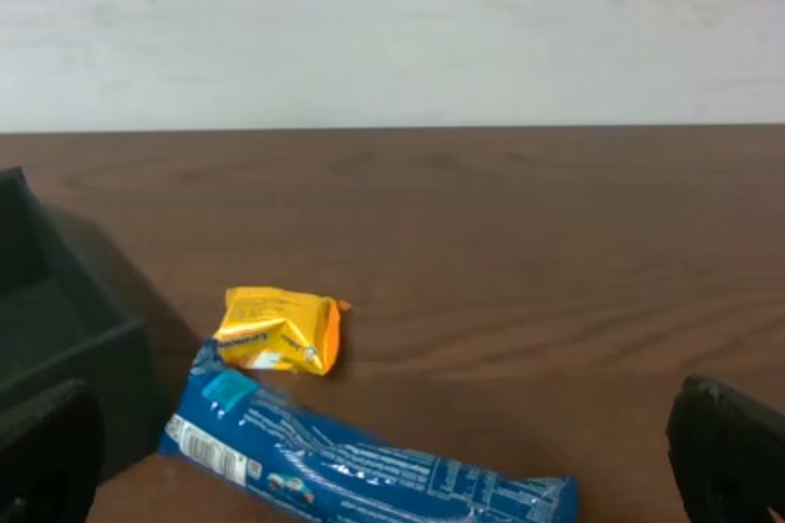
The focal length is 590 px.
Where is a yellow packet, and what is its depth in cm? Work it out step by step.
Pixel: (275, 335)
Edges: (223, 321), (339, 341)
Size in pixels = √((339 − 223)² + (341 − 321)²) = 118 px
True size ≈ 6.2 cm
Distance = focal length × true size / size in pixels = 590 × 6.2 / 118 = 31.0 cm
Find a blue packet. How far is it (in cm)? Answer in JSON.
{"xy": [360, 487], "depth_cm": 22.2}
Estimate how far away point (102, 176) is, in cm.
51.3
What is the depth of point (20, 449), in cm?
7.4
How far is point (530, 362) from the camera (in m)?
0.328
